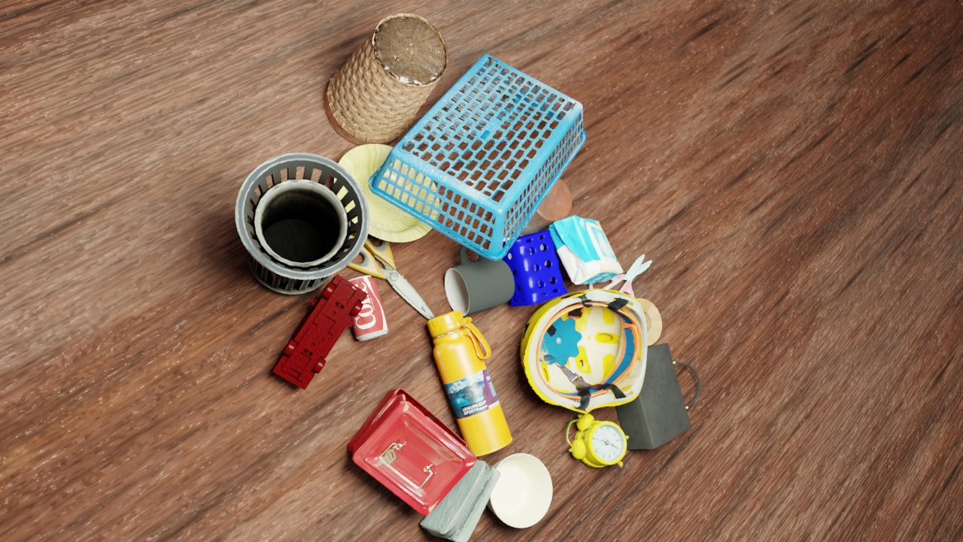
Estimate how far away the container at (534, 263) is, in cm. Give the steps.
Edge pixels: (521, 235), (540, 303)
True size across the view ~ 12.1 cm
Apparent size = sqrt((540 - 521)**2 + (303 - 235)**2) = 71 px
Focal length ~ 690 px
Depth = focal length * true size / apparent size = 690 * 12.1 / 71 = 117.6 cm
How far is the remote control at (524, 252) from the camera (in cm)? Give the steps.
Edge pixels: (501, 259), (553, 259)
True size across the view ~ 9.5 cm
Apparent size = 553 - 501 = 52 px
Depth = focal length * true size / apparent size = 690 * 9.5 / 52 = 126.1 cm
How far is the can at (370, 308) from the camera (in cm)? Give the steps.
Edge pixels: (359, 276), (372, 338)
True size across the view ~ 10.1 cm
Apparent size = sqrt((372 - 359)**2 + (338 - 276)**2) = 63 px
Depth = focal length * true size / apparent size = 690 * 10.1 / 63 = 110.6 cm
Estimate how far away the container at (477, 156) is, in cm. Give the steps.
Edge pixels: (537, 79), (432, 228)
True size across the view ~ 30.7 cm
Apparent size = sqrt((537 - 432)**2 + (228 - 79)**2) = 182 px
Depth = focal length * true size / apparent size = 690 * 30.7 / 182 = 116.4 cm
